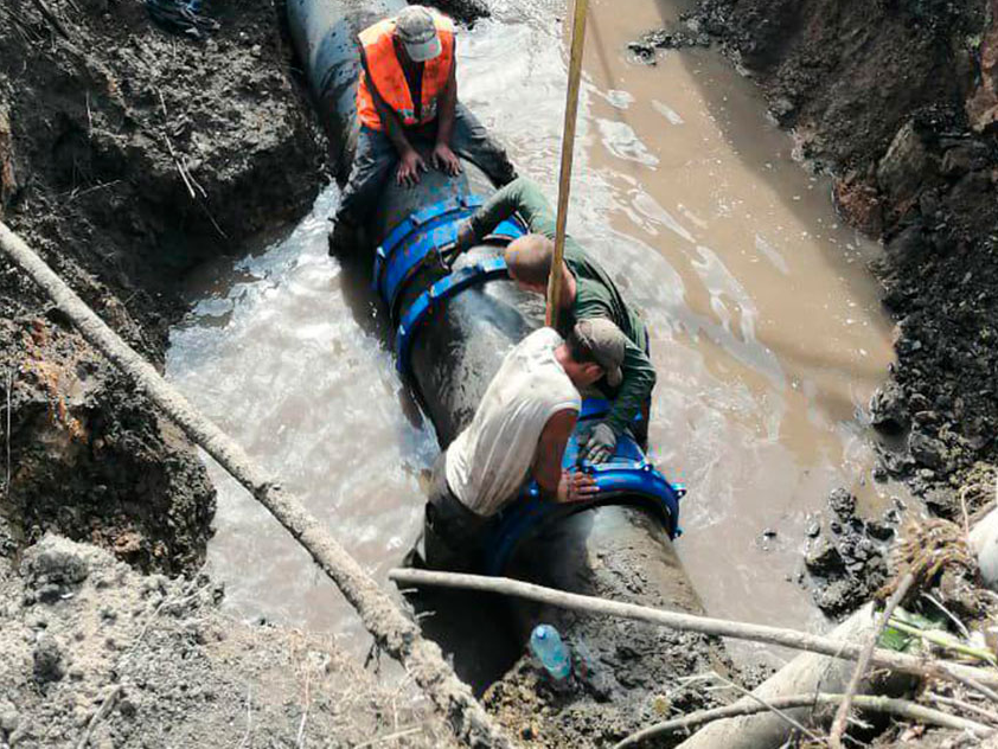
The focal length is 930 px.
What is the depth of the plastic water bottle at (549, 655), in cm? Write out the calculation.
Opposite edges: (534, 628), (568, 676)
True size ≈ 21.8 cm
Size in pixels = √((568 - 534)² + (676 - 628)²) = 59 px
Distance = focal length · true size / size in pixels = 930 · 21.8 / 59 = 343.6 cm
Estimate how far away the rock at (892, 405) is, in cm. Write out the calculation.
Opposite edges: (891, 381), (891, 434)
True size ≈ 28.6 cm
Size in pixels = 434 - 381 = 53 px
Distance = focal length · true size / size in pixels = 930 · 28.6 / 53 = 501.8 cm
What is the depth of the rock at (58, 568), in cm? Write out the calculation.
Opposite edges: (52, 533), (52, 602)
True size ≈ 19.9 cm
Size in pixels = 602 - 533 = 69 px
Distance = focal length · true size / size in pixels = 930 · 19.9 / 69 = 268.2 cm
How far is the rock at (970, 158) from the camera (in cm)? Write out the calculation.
Opposite edges: (940, 166), (993, 150)
True size ≈ 33.1 cm
Size in pixels = √((993 - 940)² + (166 - 150)²) = 55 px
Distance = focal length · true size / size in pixels = 930 · 33.1 / 55 = 559.7 cm
